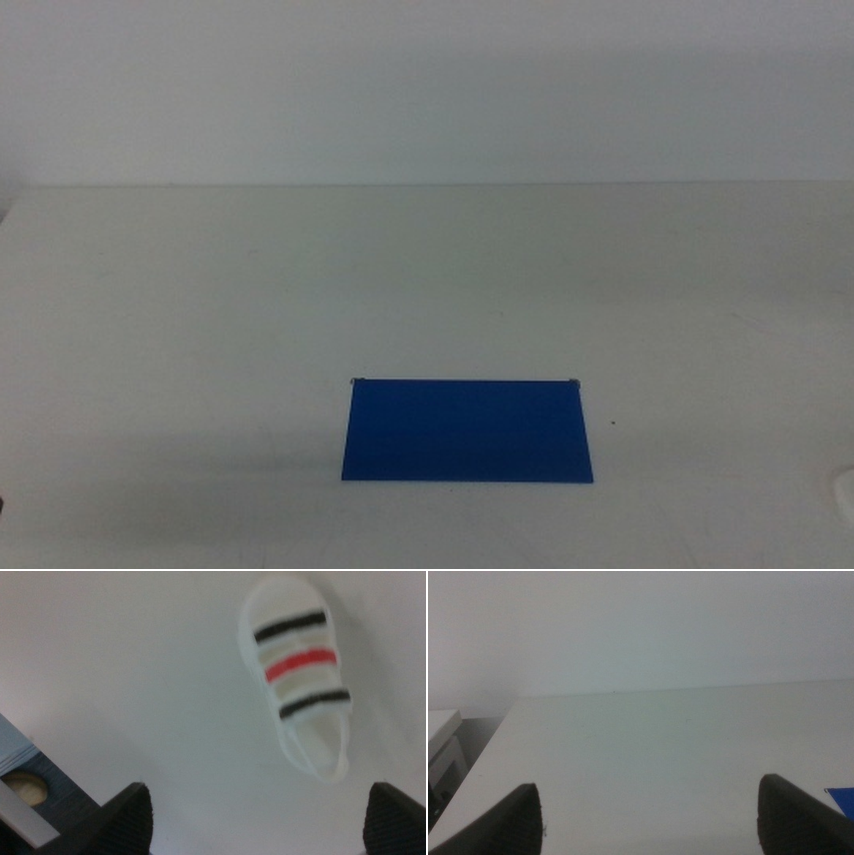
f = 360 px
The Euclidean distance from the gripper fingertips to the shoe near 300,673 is nine centimetres.
